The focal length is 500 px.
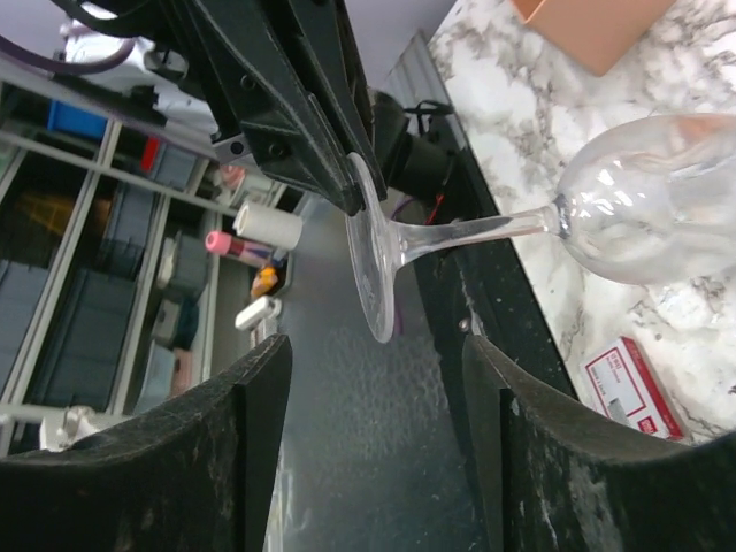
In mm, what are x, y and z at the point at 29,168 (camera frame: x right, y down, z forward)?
(-1578, -502, 2409)

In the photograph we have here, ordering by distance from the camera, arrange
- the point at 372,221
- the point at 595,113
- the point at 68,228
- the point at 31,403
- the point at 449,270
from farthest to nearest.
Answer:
the point at 68,228 > the point at 31,403 > the point at 449,270 > the point at 595,113 > the point at 372,221

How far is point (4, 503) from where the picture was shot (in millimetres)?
47

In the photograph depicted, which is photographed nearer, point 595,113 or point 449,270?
point 595,113

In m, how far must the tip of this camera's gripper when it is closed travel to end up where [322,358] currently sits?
0.59

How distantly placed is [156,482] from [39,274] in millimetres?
2417

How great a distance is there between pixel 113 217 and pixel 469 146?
2.32 m

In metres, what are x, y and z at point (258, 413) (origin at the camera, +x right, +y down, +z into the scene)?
(-0.024, 0.031, 0.113)

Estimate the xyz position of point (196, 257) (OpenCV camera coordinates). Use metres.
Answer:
(-0.854, -0.095, 2.545)

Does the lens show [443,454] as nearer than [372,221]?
No

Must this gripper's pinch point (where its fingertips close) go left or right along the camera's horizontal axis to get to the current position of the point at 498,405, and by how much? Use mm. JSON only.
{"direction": "right", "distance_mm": 22}

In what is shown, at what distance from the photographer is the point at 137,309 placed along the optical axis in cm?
220.3

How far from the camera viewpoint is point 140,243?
2.44 m

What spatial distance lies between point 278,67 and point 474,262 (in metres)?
0.34

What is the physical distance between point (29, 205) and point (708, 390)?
272.3 centimetres

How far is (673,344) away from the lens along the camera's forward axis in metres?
0.29

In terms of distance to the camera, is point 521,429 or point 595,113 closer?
point 521,429

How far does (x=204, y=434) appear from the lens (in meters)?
0.08

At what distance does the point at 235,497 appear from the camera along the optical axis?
98 mm

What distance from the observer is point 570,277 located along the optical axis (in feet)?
1.23

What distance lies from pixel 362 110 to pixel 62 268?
2.30 metres

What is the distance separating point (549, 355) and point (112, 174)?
2.55 m

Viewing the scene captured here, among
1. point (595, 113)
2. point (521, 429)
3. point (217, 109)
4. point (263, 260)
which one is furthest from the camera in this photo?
point (263, 260)

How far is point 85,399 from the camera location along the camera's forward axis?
6.094 ft

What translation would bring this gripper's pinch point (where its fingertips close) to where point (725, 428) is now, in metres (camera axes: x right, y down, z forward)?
(0.190, 0.063, 0.108)

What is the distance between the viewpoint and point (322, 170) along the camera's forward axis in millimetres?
192

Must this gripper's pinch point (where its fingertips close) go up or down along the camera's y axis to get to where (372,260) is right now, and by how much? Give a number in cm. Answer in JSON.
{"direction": "up", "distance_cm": 2.5}
